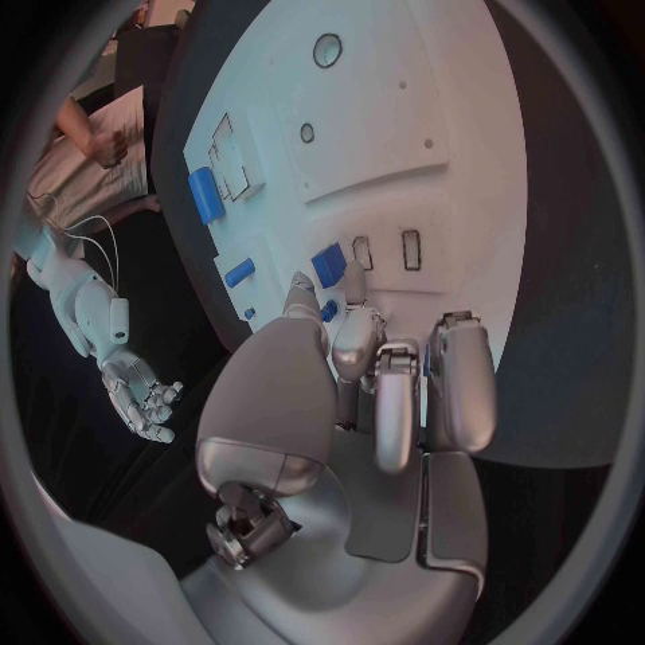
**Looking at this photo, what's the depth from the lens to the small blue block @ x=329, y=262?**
0.135 meters

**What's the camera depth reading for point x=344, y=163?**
0.108 meters

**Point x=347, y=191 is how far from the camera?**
0.124 meters

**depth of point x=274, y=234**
0.184 meters

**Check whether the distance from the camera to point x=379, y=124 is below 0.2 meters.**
yes

